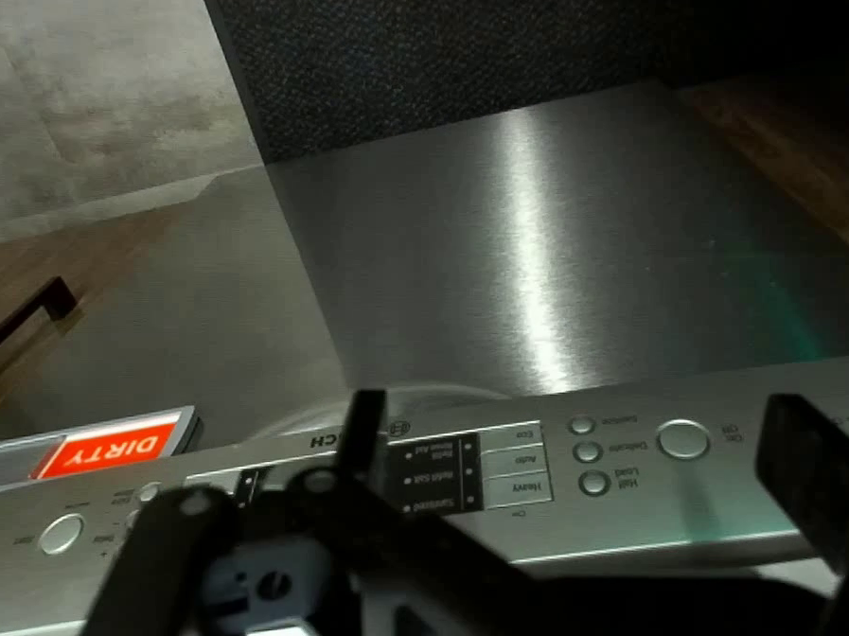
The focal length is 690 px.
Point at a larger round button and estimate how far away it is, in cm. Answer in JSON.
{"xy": [682, 436], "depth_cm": 30.4}
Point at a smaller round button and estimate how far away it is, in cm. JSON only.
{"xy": [585, 450], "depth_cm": 30.8}
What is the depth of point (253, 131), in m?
1.028
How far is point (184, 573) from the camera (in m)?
0.092
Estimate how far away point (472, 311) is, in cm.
45.9
